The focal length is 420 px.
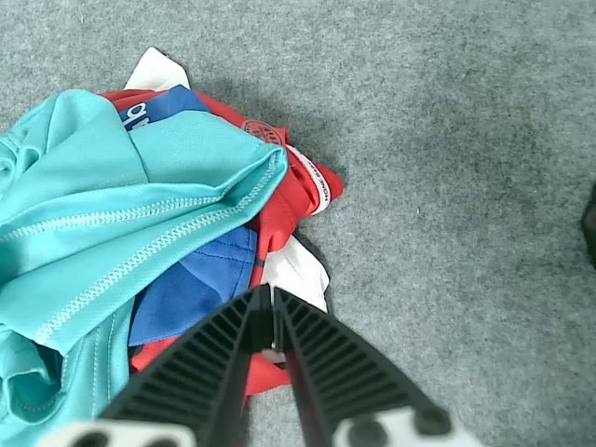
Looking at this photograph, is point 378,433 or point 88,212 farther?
point 88,212

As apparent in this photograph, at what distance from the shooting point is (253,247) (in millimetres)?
211

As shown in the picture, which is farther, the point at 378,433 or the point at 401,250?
the point at 401,250

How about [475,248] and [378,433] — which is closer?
[378,433]

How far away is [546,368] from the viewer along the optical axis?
0.822ft

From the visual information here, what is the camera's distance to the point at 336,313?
27.6cm

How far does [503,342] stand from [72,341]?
23.5 centimetres

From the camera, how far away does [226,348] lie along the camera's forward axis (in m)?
0.102

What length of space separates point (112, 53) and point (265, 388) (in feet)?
0.881

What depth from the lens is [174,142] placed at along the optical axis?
0.222 meters

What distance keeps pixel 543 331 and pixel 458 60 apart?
0.175 metres

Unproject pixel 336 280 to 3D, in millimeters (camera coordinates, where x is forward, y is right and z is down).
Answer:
(277, 27, 37)

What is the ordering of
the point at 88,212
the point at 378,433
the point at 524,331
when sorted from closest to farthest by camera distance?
the point at 378,433
the point at 88,212
the point at 524,331

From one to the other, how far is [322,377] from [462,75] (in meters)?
0.240

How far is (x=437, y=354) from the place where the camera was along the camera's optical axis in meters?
0.263

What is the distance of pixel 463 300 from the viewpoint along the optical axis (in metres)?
0.261

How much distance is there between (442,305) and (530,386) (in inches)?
2.66

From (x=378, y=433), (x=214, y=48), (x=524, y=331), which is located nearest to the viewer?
(x=378, y=433)

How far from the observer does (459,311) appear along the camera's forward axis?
0.858 ft

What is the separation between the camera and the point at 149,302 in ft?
0.714

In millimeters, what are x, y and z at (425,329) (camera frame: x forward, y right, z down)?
(265, 81, 66)

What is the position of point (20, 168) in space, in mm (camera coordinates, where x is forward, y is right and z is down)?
(229, -149, -31)

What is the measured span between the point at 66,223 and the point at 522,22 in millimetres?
286
